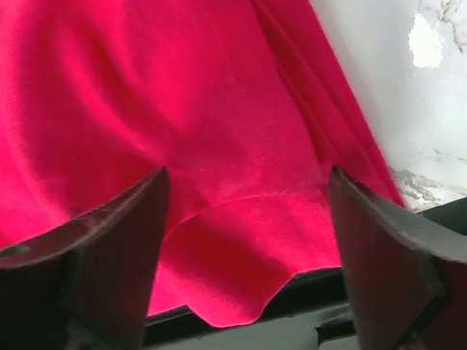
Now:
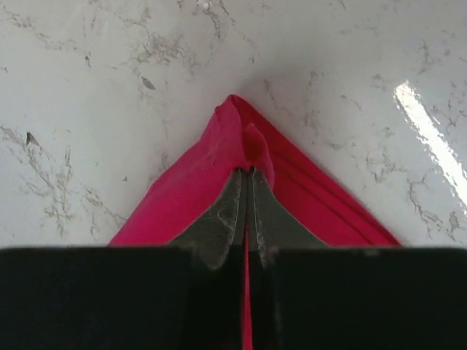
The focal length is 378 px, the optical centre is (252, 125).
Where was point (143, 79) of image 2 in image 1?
out of view
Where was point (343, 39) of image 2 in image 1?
out of view
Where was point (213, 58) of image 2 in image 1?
out of view
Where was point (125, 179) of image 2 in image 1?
out of view
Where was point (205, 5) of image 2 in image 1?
out of view
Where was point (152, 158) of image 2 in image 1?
out of view
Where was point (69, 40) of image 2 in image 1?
out of view
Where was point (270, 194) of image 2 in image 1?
on the gripper
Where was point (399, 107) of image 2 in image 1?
out of view
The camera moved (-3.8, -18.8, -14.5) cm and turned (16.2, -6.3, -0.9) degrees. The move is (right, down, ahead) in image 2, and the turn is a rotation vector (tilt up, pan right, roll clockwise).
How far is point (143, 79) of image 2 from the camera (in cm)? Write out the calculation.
Match in image 1: out of view, so can't triangulate
Depth by eye ≈ 28.0 cm
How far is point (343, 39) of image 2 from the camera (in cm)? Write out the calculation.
Match in image 1: out of view, so can't triangulate
Depth by eye ≈ 23.4 cm
